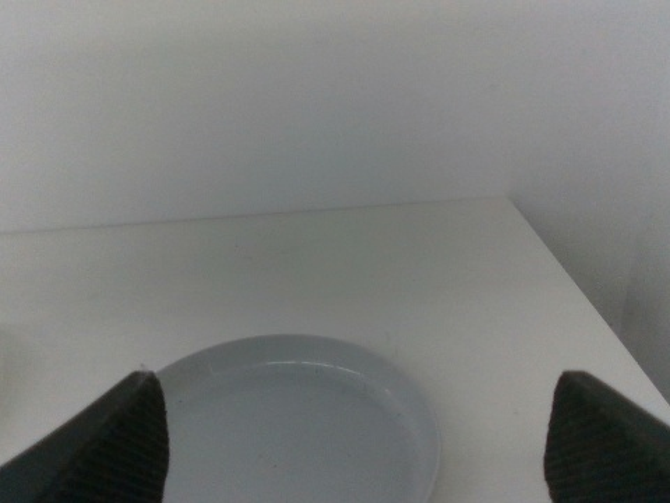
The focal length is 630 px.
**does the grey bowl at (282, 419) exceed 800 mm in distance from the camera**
no

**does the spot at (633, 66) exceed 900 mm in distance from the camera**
no

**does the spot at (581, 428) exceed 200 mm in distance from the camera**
no

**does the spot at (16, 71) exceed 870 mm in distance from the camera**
no

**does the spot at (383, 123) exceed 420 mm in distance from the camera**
yes

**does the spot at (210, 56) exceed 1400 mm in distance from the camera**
no

